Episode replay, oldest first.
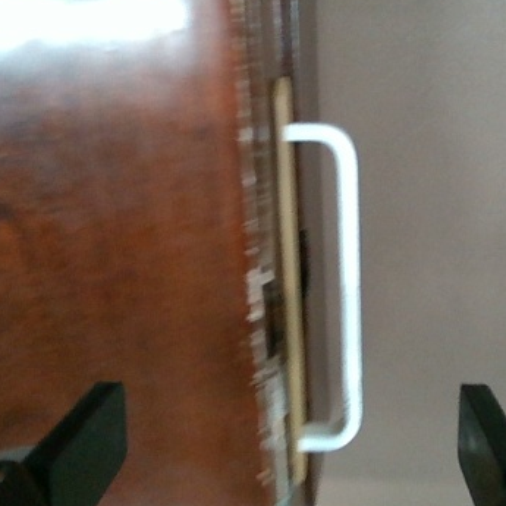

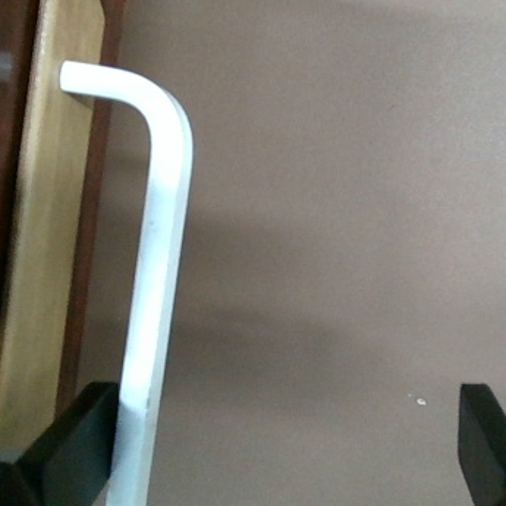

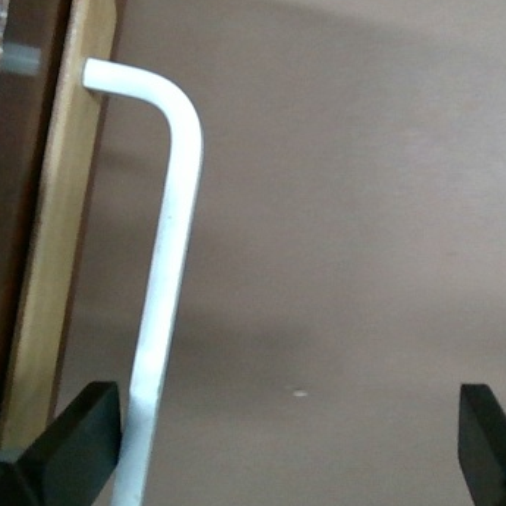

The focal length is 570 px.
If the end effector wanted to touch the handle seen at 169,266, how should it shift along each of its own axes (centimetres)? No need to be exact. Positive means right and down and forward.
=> (-3, -5, -3)
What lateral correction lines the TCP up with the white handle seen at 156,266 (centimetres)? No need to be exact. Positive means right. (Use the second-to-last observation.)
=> -3
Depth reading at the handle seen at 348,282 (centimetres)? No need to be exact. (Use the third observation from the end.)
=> 28
